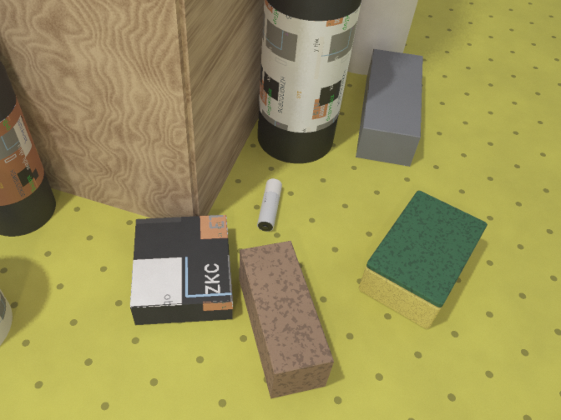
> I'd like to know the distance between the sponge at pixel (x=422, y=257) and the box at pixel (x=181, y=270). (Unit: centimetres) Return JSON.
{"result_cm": 17.9}
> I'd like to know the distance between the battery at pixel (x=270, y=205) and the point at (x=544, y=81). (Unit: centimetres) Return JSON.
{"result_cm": 37.5}
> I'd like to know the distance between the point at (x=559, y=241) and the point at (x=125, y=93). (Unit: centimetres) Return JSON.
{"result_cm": 37.8}
